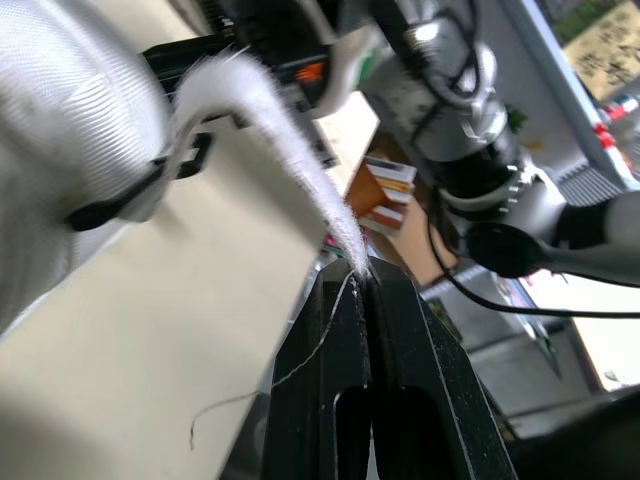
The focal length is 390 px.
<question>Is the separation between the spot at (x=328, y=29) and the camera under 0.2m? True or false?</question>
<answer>true</answer>
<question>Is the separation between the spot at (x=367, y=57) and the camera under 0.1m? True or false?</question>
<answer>false</answer>
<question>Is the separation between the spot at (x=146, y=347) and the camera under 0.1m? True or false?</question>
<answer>false</answer>
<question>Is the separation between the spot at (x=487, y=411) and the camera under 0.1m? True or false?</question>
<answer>true</answer>
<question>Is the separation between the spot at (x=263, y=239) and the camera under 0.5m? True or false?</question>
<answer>true</answer>
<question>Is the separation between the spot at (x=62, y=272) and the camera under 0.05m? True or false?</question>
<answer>false</answer>
